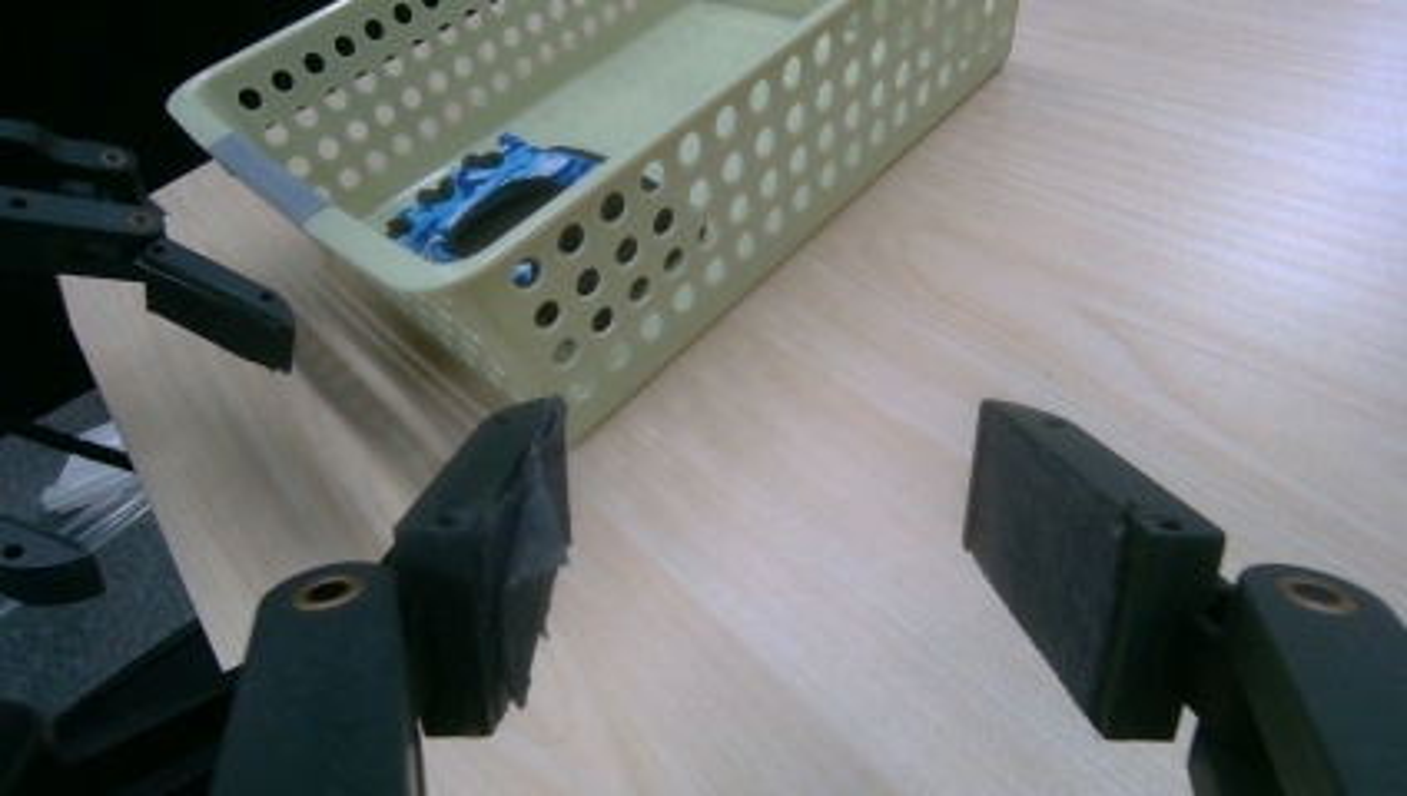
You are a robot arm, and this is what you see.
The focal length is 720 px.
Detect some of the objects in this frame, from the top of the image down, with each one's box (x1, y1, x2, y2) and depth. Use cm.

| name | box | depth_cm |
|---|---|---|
| light green plastic basket | [169, 0, 1015, 441] | 21.0 |
| blue and black object | [388, 133, 604, 262] | 28.6 |

